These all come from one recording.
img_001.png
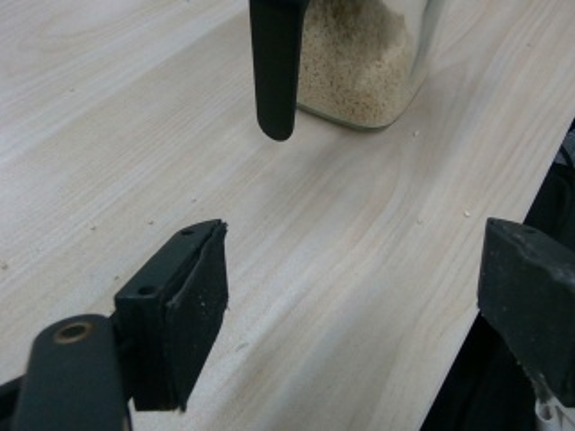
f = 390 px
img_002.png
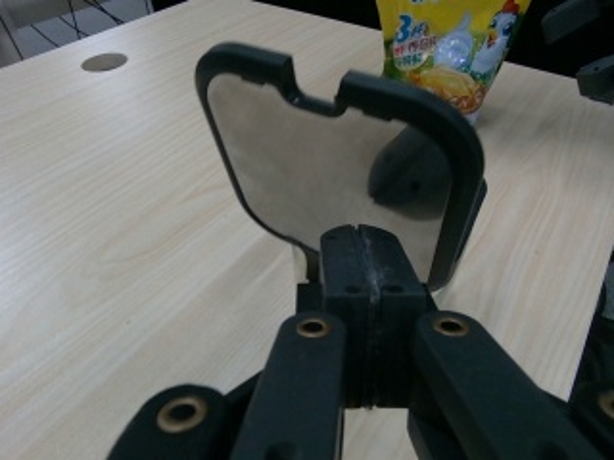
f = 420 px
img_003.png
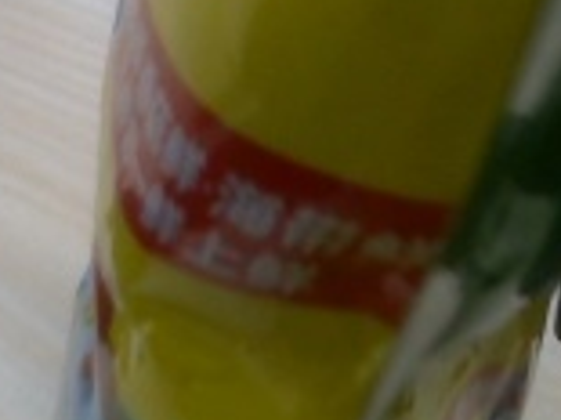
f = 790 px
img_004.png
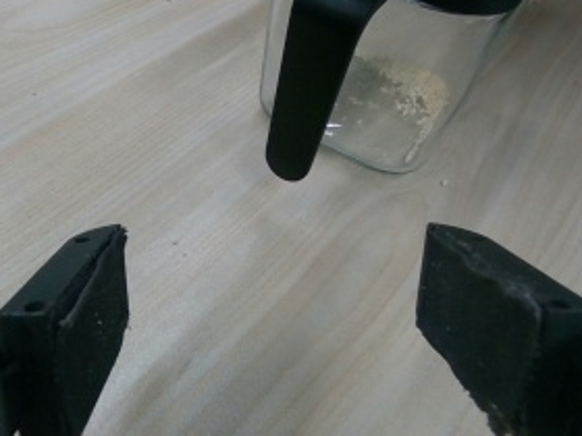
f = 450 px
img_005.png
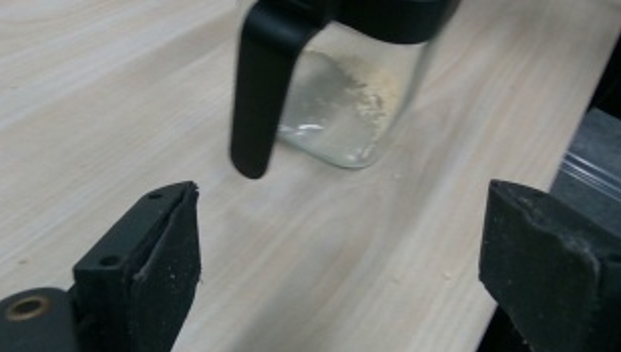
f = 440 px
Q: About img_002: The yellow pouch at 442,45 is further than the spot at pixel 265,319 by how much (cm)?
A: approximately 7.7 cm
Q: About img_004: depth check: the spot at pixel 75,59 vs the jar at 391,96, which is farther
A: the spot at pixel 75,59
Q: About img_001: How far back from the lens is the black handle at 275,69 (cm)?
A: approximately 13.0 cm
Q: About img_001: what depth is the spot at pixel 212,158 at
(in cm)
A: approximately 17.5 cm
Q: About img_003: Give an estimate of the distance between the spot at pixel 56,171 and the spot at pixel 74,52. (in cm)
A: approximately 6.8 cm
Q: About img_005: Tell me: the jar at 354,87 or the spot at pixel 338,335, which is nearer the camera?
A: the spot at pixel 338,335
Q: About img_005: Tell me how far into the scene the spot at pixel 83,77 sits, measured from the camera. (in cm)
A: approximately 19.6 cm
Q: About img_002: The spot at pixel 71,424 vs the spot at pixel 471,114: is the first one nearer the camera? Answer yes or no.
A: yes
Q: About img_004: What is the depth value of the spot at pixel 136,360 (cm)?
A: approximately 12.2 cm
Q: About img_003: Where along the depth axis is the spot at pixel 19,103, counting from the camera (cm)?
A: approximately 24.8 cm
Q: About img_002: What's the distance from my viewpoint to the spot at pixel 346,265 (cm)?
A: approximately 9.1 cm
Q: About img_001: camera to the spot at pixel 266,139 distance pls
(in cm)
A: approximately 18.0 cm
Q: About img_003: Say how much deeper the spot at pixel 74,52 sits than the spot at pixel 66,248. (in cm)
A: approximately 7.0 cm
